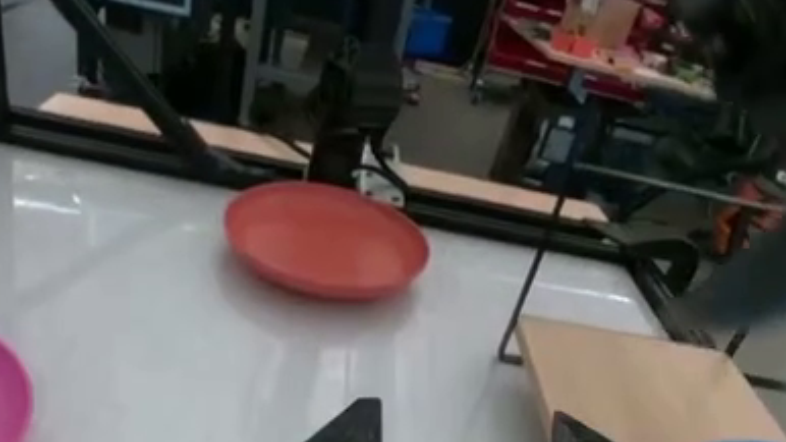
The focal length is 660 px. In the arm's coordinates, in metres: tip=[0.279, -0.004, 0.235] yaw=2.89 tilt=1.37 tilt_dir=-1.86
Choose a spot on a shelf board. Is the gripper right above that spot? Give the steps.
Shelf board: at (634, 388)
Going straight down, the gripper lands: below the image
Gap right in the image ≈ 0.215 m
Gap up in the image ≈ 0.302 m
Image right, in the arm's axes = (cos(yaw), sin(yaw)) = (cos(2.89), sin(2.89)) = (-0.969, 0.249)
Image up, in the arm's axes = (-sin(yaw), cos(yaw)) = (-0.249, -0.969)
Move = gap right × image right + gap up × image up = 0.215 × (-0.969, 0.249) + 0.302 × (-0.249, -0.969) = (-0.284, -0.239) m
Target = tip + move = (0.279, -0.004) + (-0.284, -0.239) = (-0.005, -0.243) m
Distance to move = √((-0.284)² + (-0.239)²) = 0.371 m
Lined up (within 0.02 m)? 0.371 ≥ 0.02, so no
